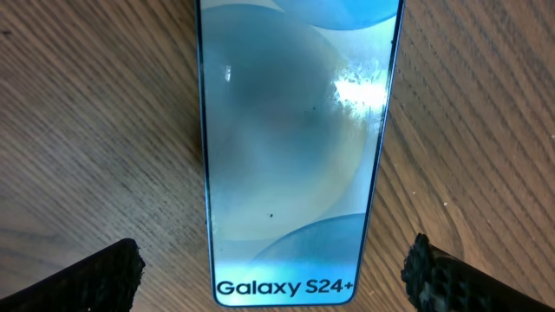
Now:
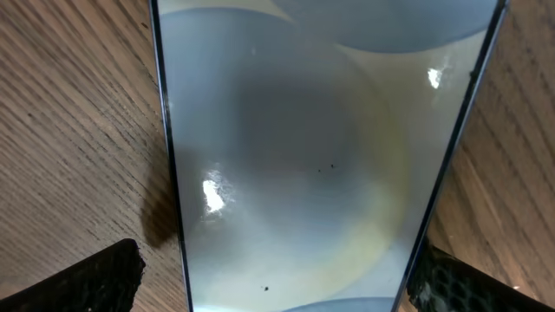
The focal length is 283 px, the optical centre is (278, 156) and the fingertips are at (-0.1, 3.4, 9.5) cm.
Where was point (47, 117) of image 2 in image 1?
[102, 88]
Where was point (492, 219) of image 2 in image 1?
[420, 149]
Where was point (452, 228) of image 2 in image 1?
[395, 158]
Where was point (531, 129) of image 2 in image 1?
[432, 81]
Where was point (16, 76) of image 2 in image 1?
[83, 58]
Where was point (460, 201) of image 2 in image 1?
[397, 136]
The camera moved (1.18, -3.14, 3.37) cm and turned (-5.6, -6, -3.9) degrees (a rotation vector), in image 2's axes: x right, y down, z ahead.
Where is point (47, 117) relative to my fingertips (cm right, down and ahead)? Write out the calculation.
In image 1: (102, 88)
Lens distortion: small
With the camera's turn undone = (102, 88) rotated by (5.6, 6, 3.9) degrees = (142, 52)
Parallax in x = 142 - 47 = 95 px
Pixels from centre = 142 - 278 = -136 px
Depth = (focal length * move right - pixels from centre * move ahead) / parallax = (283 * 1.18 - (-136) * 3.37) / 95 = (333.94 - (-458.32)) / 95 = 792.26 / 95 = 8.3 cm
Right of the camera = (x - centre x) * depth / focal length = (47 - 278) * 8.3 / 283 = -6.8 cm
Down from the camera = (y - centre y) * depth / focal length = (117 - 156) * 8.3 / 283 = -1.1 cm
Offset = (right, down, depth) - fingertips = (-6.8, -1.1, 8.3) - (-0.1, 3.4, 9.5) = (-6.7, -4.5, -1.2) cm
Would the fingertips close on that exact spot? no
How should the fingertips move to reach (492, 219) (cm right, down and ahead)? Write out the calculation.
In image 1: (420, 149)
Lens distortion: small
With the camera's turn undone = (420, 149) rotated by (5.6, 6, 3.9) degrees = (461, 131)
Parallax in y = 131 - 219 = -88 px
Pixels from centre = 131 - 156 = -25 px
Depth = (focal length * move down - pixels from centre * move ahead) / parallax = (283 * (-3.14) - (-25) * 3.37) / (-88) = (-888.62 - (-84.25)) / (-88) = -804.37 / (-88) = 9.1 cm
Right of the camera = (x - centre x) * depth / focal length = (492 - 278) * 9.1 / 283 = 6.9 cm
Down from the camera = (y - centre y) * depth / focal length = (219 - 156) * 9.1 / 283 = 2.0 cm
Offset = (right, down, depth) - fingertips = (6.9, 2.0, 9.1) - (-0.1, 3.4, 9.5) = (7.0, -1.4, -0.4) cm
Would the fingertips close on that exact spot? no
